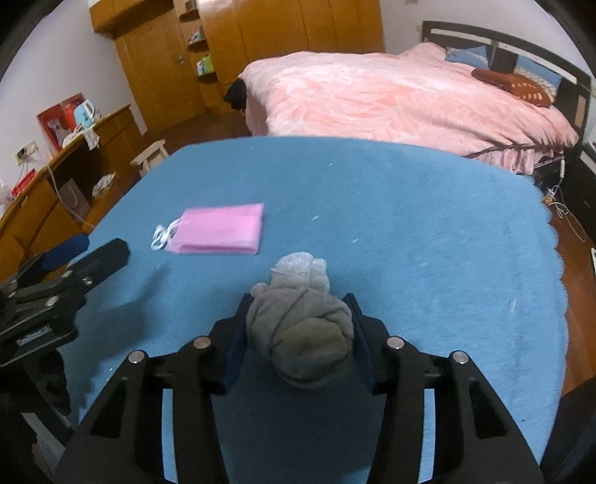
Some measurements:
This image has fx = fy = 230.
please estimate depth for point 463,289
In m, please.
about 0.120 m

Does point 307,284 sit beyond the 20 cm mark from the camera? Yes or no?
no

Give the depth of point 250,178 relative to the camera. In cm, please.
about 24.2 cm

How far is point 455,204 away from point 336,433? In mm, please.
about 196 mm

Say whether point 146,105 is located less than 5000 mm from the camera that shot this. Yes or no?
yes

